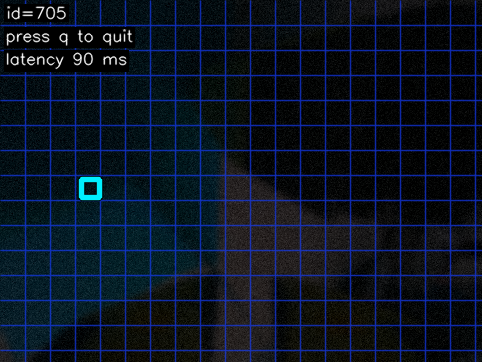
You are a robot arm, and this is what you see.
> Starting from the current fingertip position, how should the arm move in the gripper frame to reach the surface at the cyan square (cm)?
5.5 centimeters left, 2.3 centimeters up and 2.2 centimeters forward
